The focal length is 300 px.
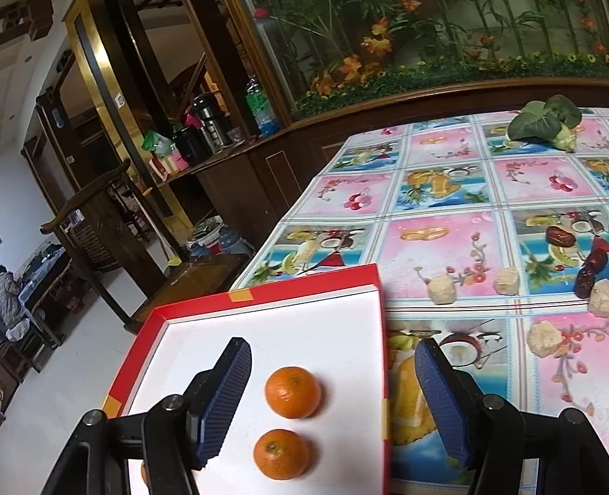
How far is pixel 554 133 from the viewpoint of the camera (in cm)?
32.5

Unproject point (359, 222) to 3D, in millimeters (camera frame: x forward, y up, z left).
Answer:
(381, 33, -70)

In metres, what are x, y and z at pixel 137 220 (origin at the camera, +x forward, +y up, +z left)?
(3.515, 0.372, 2.205)

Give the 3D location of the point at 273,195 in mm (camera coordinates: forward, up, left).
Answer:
(1593, 276, 169)

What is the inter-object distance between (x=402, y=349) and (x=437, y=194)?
23.7 centimetres

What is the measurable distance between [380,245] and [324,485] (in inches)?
9.79

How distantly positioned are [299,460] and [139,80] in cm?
238.6

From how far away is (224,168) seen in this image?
1562 millimetres

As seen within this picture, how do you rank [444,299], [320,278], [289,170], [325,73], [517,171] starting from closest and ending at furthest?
[444,299], [320,278], [517,171], [325,73], [289,170]

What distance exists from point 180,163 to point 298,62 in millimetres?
927

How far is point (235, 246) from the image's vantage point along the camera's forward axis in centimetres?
169.5

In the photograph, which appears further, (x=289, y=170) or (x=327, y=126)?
(x=289, y=170)

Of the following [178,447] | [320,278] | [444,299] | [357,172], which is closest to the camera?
[178,447]

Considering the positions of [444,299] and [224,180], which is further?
[224,180]

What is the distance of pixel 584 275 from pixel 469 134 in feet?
1.335

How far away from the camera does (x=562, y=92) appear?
2.574ft

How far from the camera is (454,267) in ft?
0.831

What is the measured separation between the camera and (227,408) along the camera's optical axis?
0.275 feet

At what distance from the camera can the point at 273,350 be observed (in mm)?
242

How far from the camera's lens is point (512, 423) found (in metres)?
0.054

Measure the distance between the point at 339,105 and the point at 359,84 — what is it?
0.466ft

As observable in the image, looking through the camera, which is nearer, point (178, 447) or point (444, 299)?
point (178, 447)

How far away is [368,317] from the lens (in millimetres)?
233
